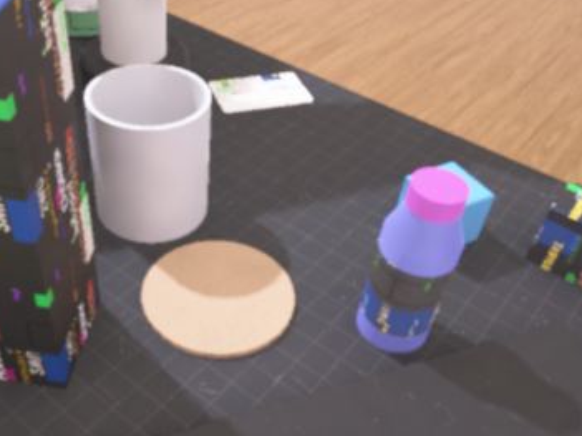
Q: In this picture, how far from the camera is the mug at (150, 159)?
A: The depth is 0.403 m.
Q: distance camera the point at (181, 176)
A: 0.422 m from the camera.
Q: Check: the coaster at (218, 299) nearer than 0.2 m to camera? Answer yes or no.
A: no
